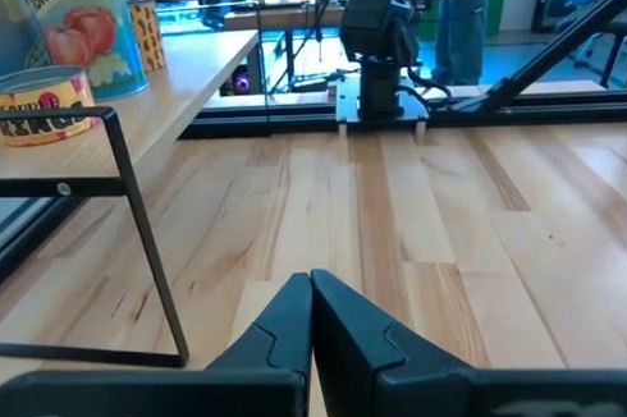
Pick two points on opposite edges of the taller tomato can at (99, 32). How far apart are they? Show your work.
True span ≈ 6.1 cm
Opposite edges: (47, 45), (131, 25)
Span in the image = √((131 − 47)² + (45 − 25)²) = 86 px
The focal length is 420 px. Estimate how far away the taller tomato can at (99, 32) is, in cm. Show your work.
Distance = focal length × true span / span in the image = 420 × 6.1 / 86 = 29.8 cm
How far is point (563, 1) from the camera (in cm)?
340.8
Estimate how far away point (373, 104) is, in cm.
57.8
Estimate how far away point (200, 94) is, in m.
0.31
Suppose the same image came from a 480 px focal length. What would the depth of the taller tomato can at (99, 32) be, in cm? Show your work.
Distance = focal length × true span / span in the image = 480 × 6.1 / 86 = 34.0 cm
